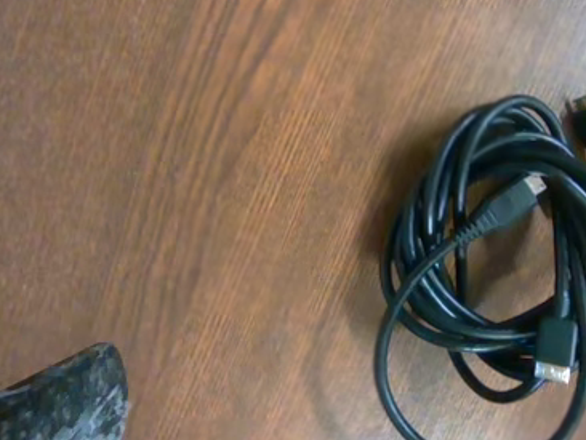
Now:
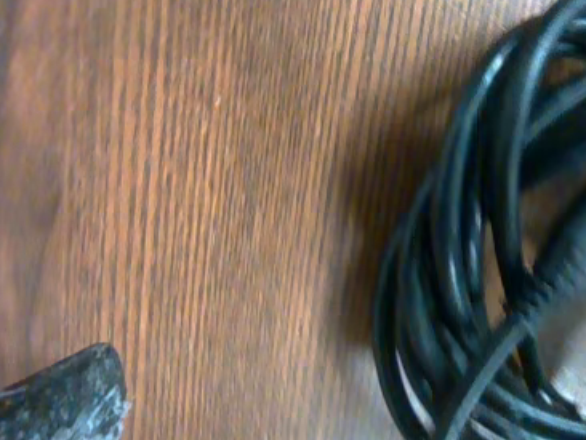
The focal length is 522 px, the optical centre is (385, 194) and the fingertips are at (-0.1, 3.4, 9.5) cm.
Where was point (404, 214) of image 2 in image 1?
[413, 184]
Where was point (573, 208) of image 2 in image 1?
[492, 192]
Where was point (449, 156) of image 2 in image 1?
[438, 155]
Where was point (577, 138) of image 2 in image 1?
[500, 161]
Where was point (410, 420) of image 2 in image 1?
[390, 288]
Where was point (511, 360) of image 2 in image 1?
[451, 265]
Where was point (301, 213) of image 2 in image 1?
[364, 170]
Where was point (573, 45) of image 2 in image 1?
[510, 120]
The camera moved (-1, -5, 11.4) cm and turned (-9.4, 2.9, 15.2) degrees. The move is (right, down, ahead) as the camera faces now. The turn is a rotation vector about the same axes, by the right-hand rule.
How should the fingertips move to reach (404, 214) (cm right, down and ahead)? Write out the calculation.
In image 1: (413, 184)
Lens distortion: small
Without the rotation = (413, 184) rotated by (9.4, -2.9, -15.2) degrees = (372, 95)
Shift in y = 95 - 214 = -119 px
Pixels from centre = 95 - 194 = -99 px
Depth = (focal length * move down - pixels from centre * move ahead) / shift = (522 * (-5) - (-99) * 11.4) / (-119) = (-2610 - (-1128.6)) / (-119) = -1481.4 / (-119) = 12.4 cm
Right of the camera = (x - centre x) * depth / focal length = (404 - 385) * 12.4 / 522 = 0.5 cm
Down from the camera = (y - centre y) * depth / focal length = (214 - 194) * 12.4 / 522 = 0.5 cm
From the fingertips = (right, down, depth) - fingertips = (0.5, 0.5, 12.4) - (-0.1, 3.4, 9.5) = (0.6, -2.9, 2.9) cm
Between the fingers? no
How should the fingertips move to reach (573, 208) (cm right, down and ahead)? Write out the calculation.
In image 1: (492, 192)
Lens distortion: small
Without the rotation = (492, 192) rotated by (9.4, -2.9, -15.2) degrees = (451, 82)
Shift in y = 82 - 208 = -126 px
Pixels from centre = 82 - 194 = -112 px
Depth = (focal length * move down - pixels from centre * move ahead) / shift = (522 * (-5) - (-112) * 11.4) / (-126) = (-2610 - (-1276.8)) / (-126) = -1333.2 / (-126) = 10.6 cm
Right of the camera = (x - centre x) * depth / focal length = (573 - 385) * 10.6 / 522 = 3.8 cm
Down from the camera = (y - centre y) * depth / focal length = (208 - 194) * 10.6 / 522 = 0.3 cm
From the fingertips = (right, down, depth) - fingertips = (3.8, 0.3, 10.6) - (-0.1, 3.4, 9.5) = (3.9, -3.1, 1.1) cm
Between the fingers? no
